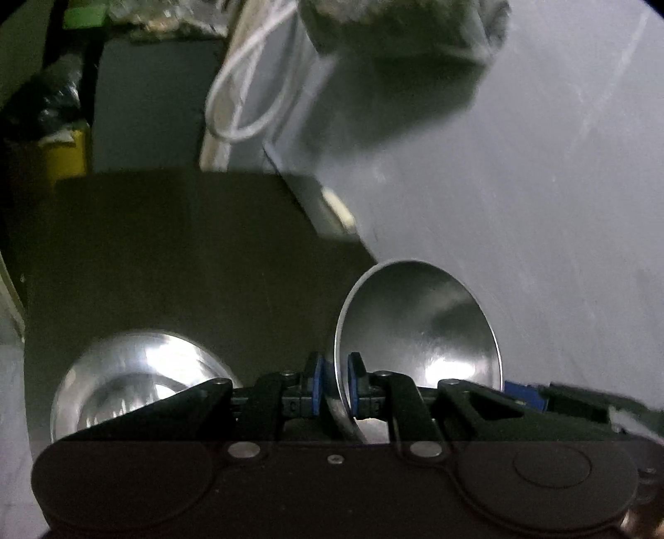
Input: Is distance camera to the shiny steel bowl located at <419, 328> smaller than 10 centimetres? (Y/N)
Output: N
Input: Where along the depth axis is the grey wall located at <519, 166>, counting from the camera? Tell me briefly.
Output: The grey wall located at <519, 166> sits about 28.2 centimetres away.
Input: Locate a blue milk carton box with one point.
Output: I don't see the blue milk carton box anywhere in the frame.
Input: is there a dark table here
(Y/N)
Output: Y
